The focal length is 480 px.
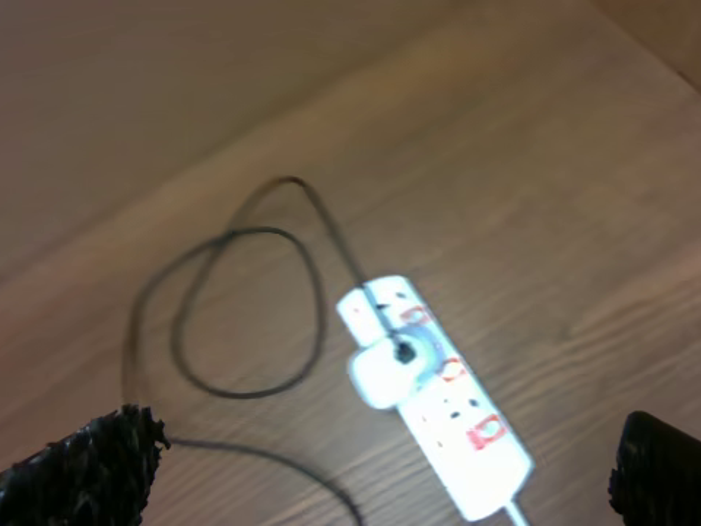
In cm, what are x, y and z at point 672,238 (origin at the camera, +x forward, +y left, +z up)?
(38.7, -28.0, 2.1)

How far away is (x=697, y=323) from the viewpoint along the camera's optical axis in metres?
0.360

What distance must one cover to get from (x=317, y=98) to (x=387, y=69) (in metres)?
0.086

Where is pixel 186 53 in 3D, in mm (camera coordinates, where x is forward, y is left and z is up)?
(452, 152, 195)

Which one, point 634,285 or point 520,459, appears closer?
point 520,459

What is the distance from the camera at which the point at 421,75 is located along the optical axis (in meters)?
0.516

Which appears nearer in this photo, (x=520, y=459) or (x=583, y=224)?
(x=520, y=459)

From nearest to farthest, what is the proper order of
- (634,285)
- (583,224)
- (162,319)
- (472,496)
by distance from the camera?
1. (472,496)
2. (634,285)
3. (583,224)
4. (162,319)

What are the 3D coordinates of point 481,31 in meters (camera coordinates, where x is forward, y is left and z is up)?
(0.516, -0.146, 0.259)

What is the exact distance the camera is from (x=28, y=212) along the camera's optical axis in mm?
516

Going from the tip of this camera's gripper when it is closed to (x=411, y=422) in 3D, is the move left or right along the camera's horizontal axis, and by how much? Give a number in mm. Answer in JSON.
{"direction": "right", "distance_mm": 40}

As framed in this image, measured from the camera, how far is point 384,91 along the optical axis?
0.522m

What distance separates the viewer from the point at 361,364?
0.373 metres

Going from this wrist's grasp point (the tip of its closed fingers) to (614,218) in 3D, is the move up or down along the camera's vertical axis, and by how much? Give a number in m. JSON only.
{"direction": "up", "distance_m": 0.075}

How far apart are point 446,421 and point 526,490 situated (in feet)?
0.267

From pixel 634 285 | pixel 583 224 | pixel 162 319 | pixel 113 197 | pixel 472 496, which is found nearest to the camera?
pixel 472 496

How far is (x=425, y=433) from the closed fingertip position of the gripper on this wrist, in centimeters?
29.1

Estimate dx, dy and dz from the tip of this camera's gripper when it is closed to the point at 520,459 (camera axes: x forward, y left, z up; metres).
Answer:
(0.247, -0.118, -0.112)

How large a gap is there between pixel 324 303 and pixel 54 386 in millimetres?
287

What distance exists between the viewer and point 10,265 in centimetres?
55.9

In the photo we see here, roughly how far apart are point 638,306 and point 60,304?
0.571 metres

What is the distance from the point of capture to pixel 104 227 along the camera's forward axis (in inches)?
21.83

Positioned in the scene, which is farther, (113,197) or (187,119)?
(113,197)

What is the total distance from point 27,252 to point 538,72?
1.932 feet

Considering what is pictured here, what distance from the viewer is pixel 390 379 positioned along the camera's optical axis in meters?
0.356

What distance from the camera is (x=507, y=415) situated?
37.6cm

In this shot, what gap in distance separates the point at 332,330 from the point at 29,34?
0.339 metres
